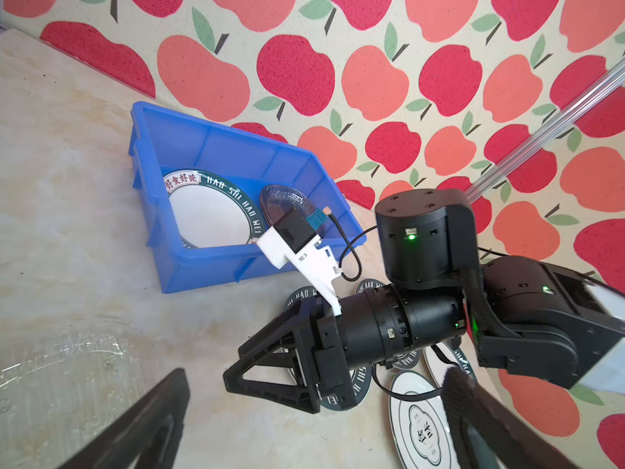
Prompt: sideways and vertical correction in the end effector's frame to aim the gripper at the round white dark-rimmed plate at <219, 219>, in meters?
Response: It's 0.157 m left and 0.093 m down in the gripper's frame.

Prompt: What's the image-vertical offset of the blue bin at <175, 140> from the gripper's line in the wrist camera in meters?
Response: Roughly 0.019 m up.

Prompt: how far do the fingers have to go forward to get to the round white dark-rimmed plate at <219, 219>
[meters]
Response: About 0.336 m along the axis.

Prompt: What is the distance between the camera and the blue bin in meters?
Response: It's 0.414 m away.

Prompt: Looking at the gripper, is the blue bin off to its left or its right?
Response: That's left.

